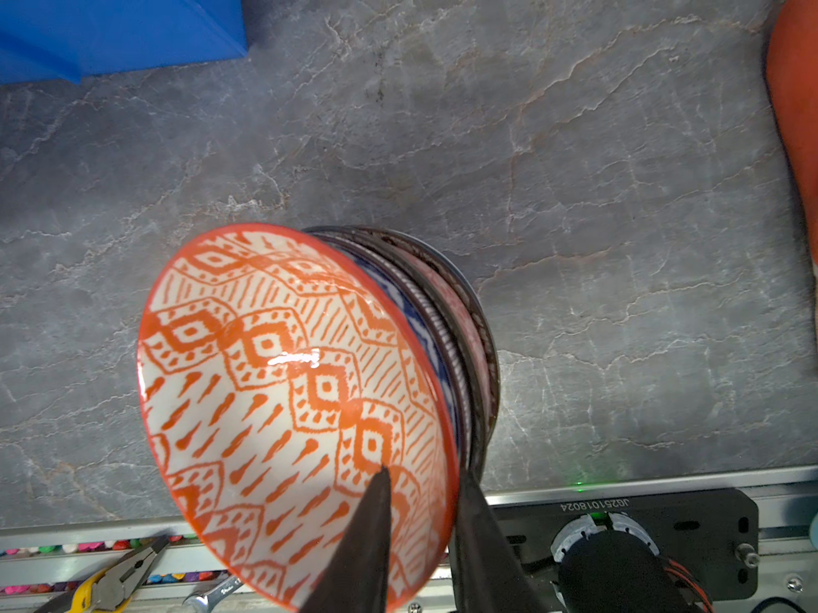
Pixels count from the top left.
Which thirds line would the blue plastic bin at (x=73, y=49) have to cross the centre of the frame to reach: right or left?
Right.
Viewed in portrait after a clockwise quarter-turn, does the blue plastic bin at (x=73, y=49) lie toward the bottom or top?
Top.
